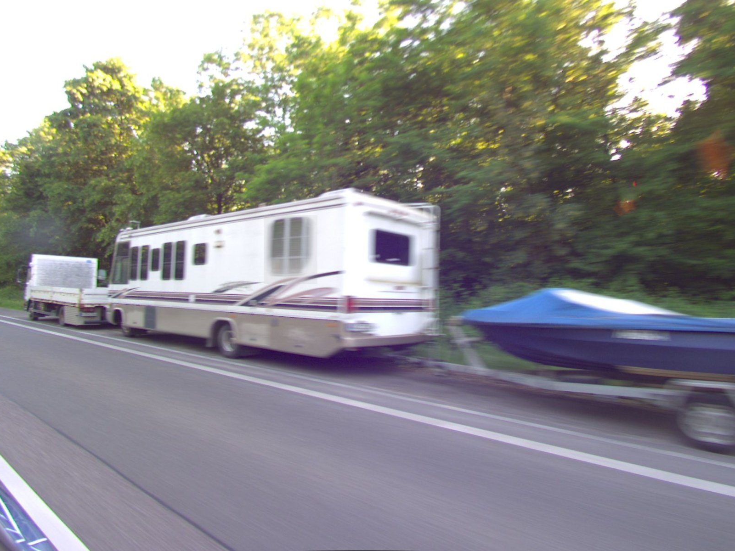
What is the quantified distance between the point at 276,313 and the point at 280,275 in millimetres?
705

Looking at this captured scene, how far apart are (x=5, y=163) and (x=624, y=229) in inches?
1932

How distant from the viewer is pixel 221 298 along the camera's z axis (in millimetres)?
9969

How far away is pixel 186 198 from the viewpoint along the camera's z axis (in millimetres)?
24235

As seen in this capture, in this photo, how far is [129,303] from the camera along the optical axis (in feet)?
42.7

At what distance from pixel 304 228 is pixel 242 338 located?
8.96 ft

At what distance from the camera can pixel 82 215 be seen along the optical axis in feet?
111

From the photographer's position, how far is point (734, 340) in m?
4.45

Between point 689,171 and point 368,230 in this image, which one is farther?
point 689,171

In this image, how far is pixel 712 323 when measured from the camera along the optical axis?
4.54 metres

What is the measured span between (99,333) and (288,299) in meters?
10.6

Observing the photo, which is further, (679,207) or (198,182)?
(198,182)

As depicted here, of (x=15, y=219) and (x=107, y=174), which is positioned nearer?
(x=107, y=174)

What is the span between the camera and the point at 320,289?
7.83m

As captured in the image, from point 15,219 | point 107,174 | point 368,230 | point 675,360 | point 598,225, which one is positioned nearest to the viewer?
point 675,360

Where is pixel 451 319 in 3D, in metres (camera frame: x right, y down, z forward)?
(1.37, 0.71, 7.54)

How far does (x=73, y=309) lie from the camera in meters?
15.9

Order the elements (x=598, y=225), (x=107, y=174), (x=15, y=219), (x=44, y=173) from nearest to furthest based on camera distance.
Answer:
(x=598, y=225)
(x=44, y=173)
(x=107, y=174)
(x=15, y=219)

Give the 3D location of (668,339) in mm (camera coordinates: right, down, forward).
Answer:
(3112, 643, 4769)

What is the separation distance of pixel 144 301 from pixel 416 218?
7985 mm

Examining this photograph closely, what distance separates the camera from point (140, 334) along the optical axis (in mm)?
13456

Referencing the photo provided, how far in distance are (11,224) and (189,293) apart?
144 ft

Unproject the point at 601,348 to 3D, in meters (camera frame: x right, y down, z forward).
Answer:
(2.69, 0.81, 5.31)
